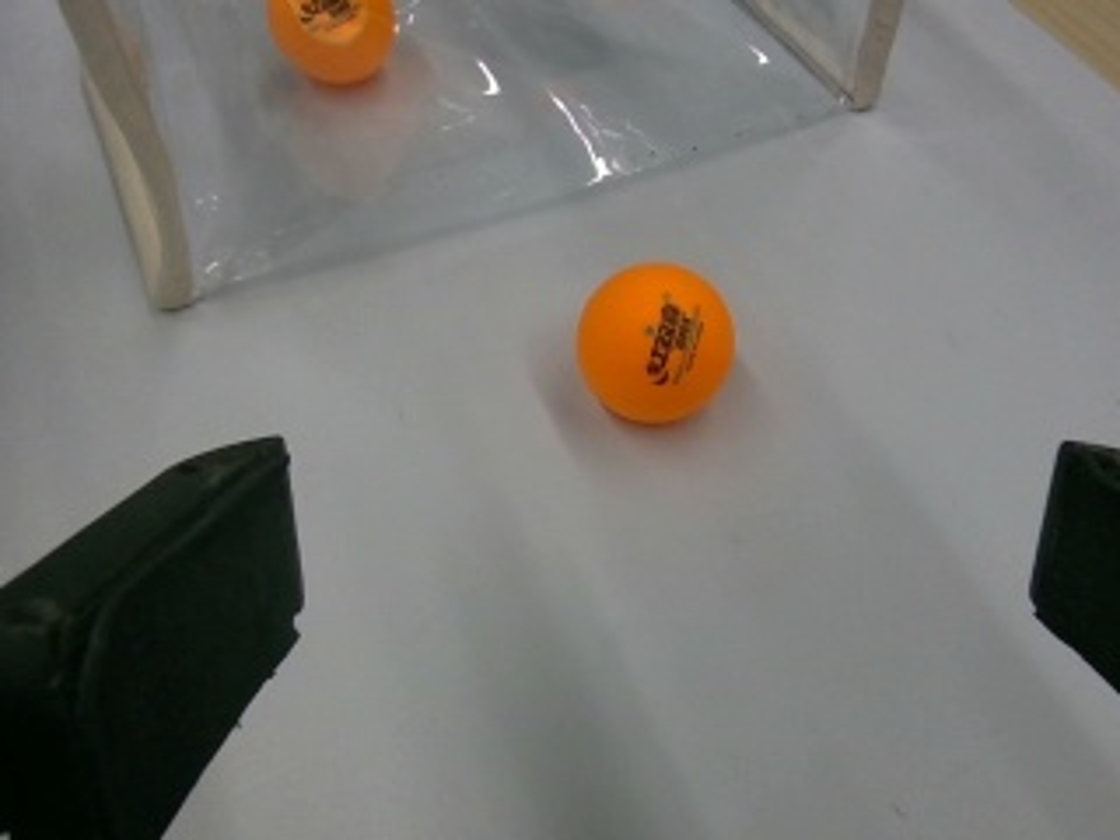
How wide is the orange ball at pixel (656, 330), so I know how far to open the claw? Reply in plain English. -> The true width of the orange ball at pixel (656, 330) is 37 mm.
